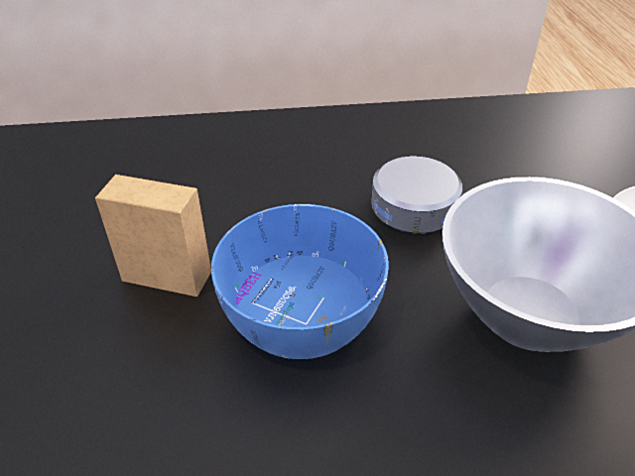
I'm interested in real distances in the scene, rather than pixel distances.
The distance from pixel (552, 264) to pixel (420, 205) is 12.3 cm.
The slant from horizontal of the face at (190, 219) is 90°.
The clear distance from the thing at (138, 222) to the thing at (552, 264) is 19.1 cm.
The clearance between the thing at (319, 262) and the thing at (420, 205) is 6.1 cm.
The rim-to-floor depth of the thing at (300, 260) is 4.8 cm.
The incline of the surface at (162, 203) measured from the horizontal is 2°.
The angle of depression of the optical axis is 43°.
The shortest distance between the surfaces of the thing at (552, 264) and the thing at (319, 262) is 4.3 cm.
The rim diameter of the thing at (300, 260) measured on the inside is 13.2 cm.
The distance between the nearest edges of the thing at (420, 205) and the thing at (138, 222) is 16.7 cm.
